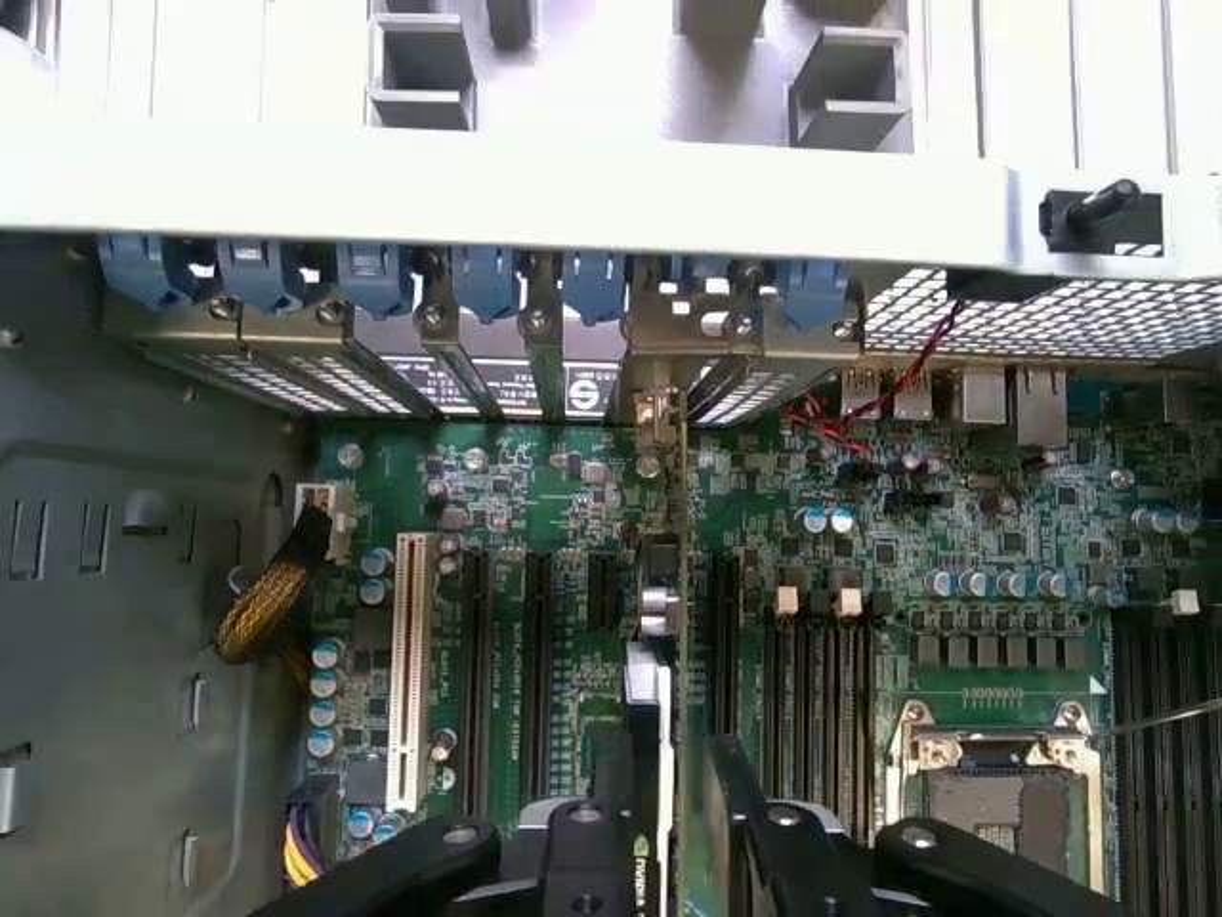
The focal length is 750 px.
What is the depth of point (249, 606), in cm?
18.0
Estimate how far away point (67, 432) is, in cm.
13.7
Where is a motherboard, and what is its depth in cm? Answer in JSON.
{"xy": [905, 600], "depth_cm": 25.8}
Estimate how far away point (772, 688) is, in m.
0.250
